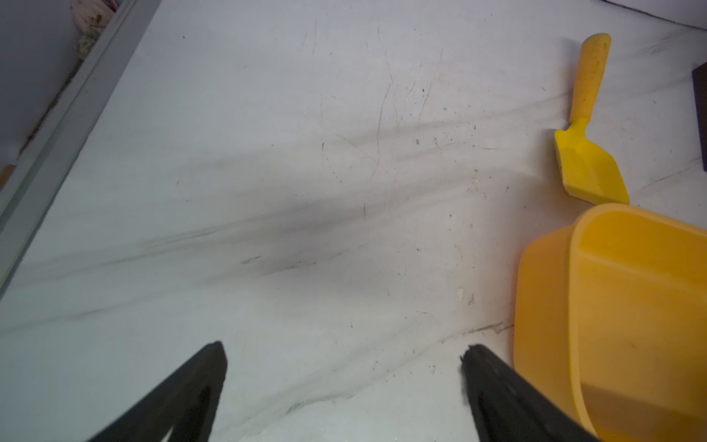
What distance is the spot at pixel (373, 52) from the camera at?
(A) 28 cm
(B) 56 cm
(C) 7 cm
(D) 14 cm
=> (A) 28 cm
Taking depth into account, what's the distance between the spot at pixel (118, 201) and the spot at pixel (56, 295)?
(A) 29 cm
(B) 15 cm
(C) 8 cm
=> (C) 8 cm
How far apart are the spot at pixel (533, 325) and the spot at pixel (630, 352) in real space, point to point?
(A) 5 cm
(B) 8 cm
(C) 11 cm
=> (C) 11 cm
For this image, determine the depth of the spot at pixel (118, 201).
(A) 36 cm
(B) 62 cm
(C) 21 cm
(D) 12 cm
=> (C) 21 cm
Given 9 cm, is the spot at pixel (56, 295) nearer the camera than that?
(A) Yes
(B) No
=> (B) No
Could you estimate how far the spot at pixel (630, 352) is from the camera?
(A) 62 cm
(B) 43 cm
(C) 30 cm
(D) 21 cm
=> (D) 21 cm
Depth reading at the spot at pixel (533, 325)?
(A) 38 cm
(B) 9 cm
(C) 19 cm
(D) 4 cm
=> (C) 19 cm
